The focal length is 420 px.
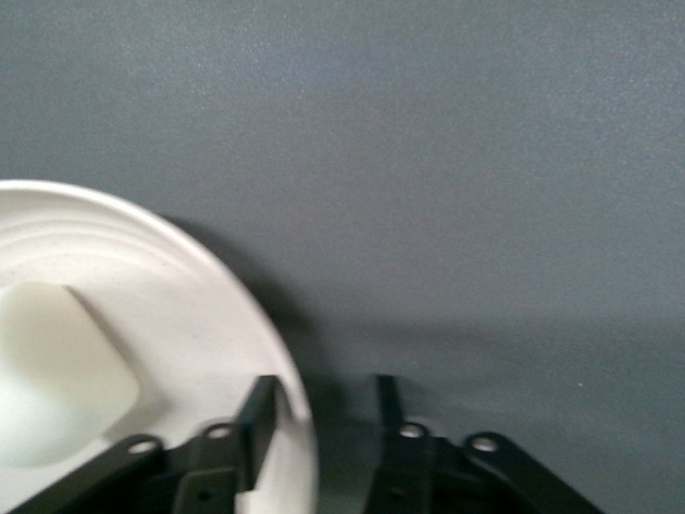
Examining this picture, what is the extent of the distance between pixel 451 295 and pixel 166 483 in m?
0.107

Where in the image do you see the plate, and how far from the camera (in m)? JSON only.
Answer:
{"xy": [194, 299], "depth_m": 0.153}

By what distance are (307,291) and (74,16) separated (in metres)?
0.137

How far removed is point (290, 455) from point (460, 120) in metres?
0.134

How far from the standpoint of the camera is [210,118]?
0.509 ft

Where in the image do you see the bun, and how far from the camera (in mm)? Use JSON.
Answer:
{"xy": [59, 376], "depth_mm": 142}

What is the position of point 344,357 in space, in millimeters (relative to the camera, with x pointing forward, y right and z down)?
(162, 0, 38)

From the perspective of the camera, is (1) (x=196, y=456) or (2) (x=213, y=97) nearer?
(1) (x=196, y=456)

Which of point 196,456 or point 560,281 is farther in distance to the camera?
point 560,281

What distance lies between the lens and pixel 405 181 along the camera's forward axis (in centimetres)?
15.0

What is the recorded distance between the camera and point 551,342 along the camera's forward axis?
15.1 centimetres

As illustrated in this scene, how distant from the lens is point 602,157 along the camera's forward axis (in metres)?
0.141

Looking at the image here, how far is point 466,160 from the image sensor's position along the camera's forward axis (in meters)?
0.146

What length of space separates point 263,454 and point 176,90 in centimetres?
13.7

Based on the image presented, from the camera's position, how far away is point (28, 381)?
136 millimetres

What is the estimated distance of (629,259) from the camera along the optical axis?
144 millimetres

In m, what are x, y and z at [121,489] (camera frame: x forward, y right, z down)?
(0.097, -0.053, 0.055)

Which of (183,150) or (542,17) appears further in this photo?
(183,150)

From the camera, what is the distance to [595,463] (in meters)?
0.156
